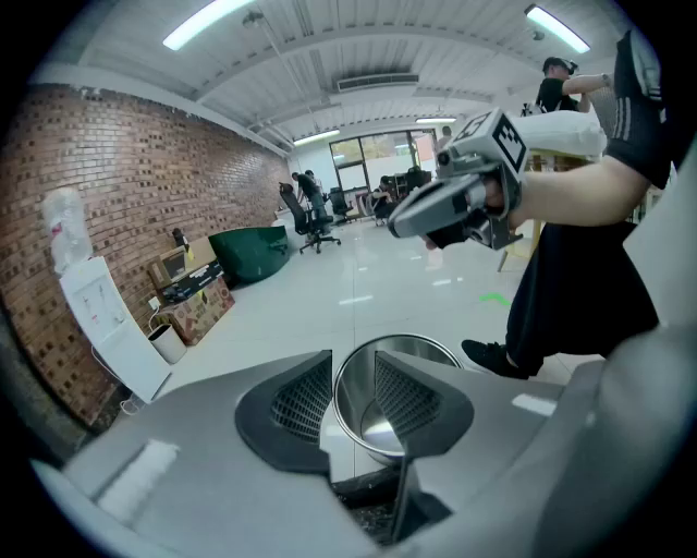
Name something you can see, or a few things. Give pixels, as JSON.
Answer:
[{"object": "basket", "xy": [356, 388]}]

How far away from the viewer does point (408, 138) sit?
4189 mm

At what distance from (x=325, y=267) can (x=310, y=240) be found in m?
1.122

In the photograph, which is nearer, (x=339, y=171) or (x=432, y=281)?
(x=432, y=281)

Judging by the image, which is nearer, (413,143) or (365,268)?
(365,268)

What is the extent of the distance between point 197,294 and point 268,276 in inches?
35.70

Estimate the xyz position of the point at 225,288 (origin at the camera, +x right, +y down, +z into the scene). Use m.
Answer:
(-1.191, 0.135, 1.348)

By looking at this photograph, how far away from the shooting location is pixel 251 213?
247.8 cm

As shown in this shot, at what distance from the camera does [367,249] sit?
80.64 inches

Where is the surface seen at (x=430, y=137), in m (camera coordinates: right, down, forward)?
(2.574, -4.412, 4.112)

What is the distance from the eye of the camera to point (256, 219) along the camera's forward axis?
2620mm

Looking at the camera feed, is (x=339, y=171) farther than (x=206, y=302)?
Yes

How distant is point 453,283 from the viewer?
3.215ft

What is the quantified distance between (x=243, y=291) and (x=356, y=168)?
4791 millimetres

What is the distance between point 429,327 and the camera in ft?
2.369

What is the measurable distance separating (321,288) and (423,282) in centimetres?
78.2

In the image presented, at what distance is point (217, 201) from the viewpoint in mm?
1746

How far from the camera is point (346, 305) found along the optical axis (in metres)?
1.041
